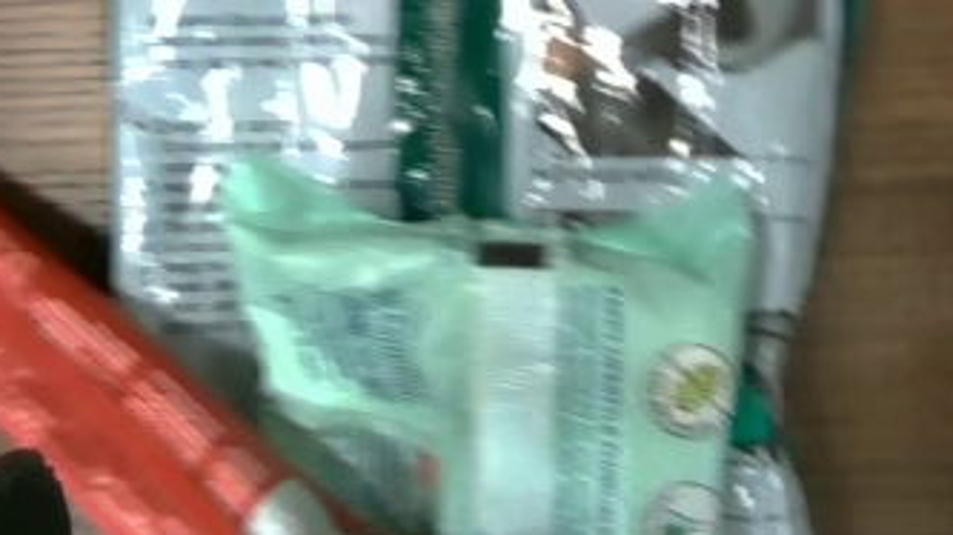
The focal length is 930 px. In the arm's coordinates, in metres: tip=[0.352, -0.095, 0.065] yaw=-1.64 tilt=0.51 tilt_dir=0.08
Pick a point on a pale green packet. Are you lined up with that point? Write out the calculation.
Pale green packet: at (516, 347)
Spot straight below the gripper: (547, 431)
Offset right in the picture ≈ -0.004 m
Offset up in the picture ≈ 0.012 m
Picture right, in the arm's axes = (cos(yaw), sin(yaw)) = (cos(-1.64), sin(-1.64)) = (-0.069, -0.998)
Picture up, in the arm's axes = (-sin(yaw), cos(yaw)) = (0.998, -0.069)
Move = offset right × picture right + offset up × picture up = -0.004 × (-0.069, -0.998) + 0.012 × (0.998, -0.069) = (0.012, 0.003) m
Target = tip + move = (0.352, -0.095) + (0.012, 0.003) = (0.364, -0.092) m
Length of the move = √(0.012² + 0.003²) = 0.012 m
Lined up (within 0.02 m)? 0.012 < 0.02, so yes
